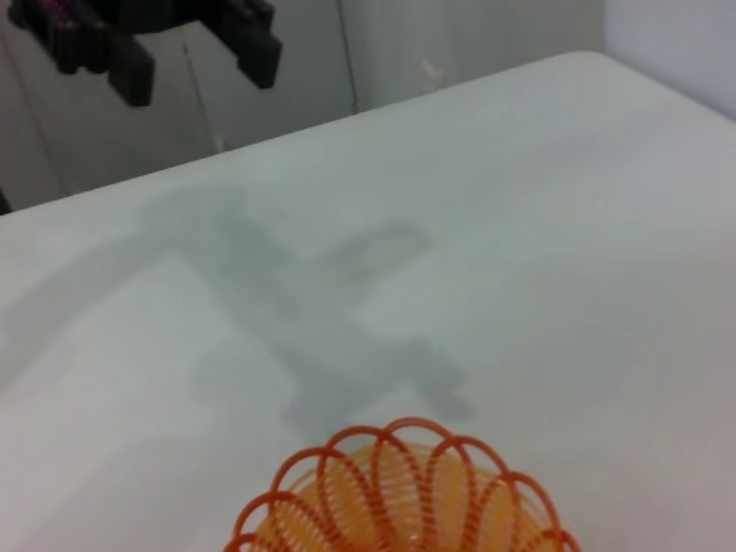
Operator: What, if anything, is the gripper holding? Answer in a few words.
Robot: Nothing; it's empty.
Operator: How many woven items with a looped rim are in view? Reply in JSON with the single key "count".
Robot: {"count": 1}
Operator: Need to know the nearer one: the spot at pixel (679, 103) or the spot at pixel (325, 391).
Robot: The spot at pixel (325, 391).
Operator: Give me the difference in range between the spot at pixel (498, 5) and the spot at pixel (561, 311), the first being farther.
Robot: 33.2 inches.
Operator: closer one? the table seen at (284, 302) / the spot at pixel (566, 460)
Robot: The spot at pixel (566, 460).
Operator: Distance from camera to the spot at pixel (392, 243): does it exceed 35 inches?
Robot: No.
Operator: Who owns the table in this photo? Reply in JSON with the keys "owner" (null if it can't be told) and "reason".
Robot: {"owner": null, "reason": "The photo doesn't show who owns the table."}
